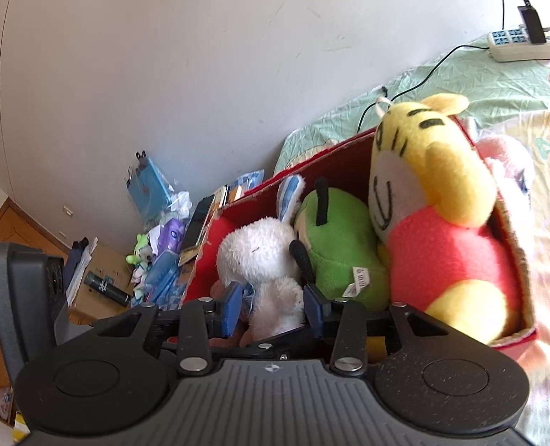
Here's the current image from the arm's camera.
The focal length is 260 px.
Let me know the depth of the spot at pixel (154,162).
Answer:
85.6 cm
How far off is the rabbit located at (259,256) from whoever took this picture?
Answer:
19.1 cm
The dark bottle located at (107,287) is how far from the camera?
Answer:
83.7 cm
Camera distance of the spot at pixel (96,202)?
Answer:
114.6 cm
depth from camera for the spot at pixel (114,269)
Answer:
105.7 cm
